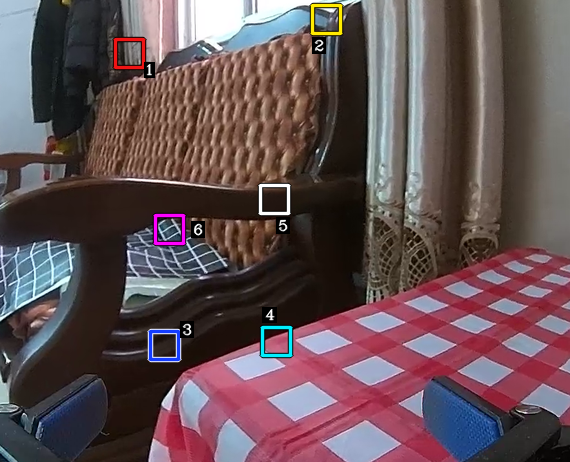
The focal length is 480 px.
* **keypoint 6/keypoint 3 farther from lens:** keypoint 6
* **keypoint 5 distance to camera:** 69.6 cm
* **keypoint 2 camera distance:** 85.7 cm
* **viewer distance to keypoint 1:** 186.0 cm
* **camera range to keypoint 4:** 37.1 cm
